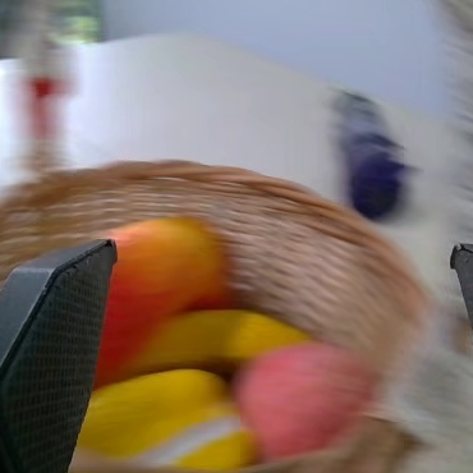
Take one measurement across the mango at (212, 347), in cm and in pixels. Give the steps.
Real size ≈ 2.8 cm
Endpoints: (211, 310), (214, 368)
Size in the image = sqrt((214 - 211)^2 + (368 - 310)^2) = 58 px
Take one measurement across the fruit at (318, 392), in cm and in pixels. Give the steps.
Real size ≈ 5.3 cm
Endpoints: (243, 417), (373, 374)
Size in the image = sqrt((373 - 243)^2 + (417 - 374)^2) = 137 px
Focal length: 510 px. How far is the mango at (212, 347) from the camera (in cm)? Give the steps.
Depth = focal length * real size / size in the image = 510 * 2.8 / 58 = 24.6 cm
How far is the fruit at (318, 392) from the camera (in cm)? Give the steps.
Depth = focal length * real size / size in the image = 510 * 5.3 / 137 = 19.7 cm
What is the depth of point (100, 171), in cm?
25.3
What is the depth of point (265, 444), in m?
0.18
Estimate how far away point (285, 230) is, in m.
0.27
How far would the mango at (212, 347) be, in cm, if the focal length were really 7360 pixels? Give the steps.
Depth = focal length * real size / size in the image = 7360 * 2.8 / 58 = 355.3 cm
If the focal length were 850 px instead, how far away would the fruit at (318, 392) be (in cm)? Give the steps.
Depth = focal length * real size / size in the image = 850 * 5.3 / 137 = 32.9 cm
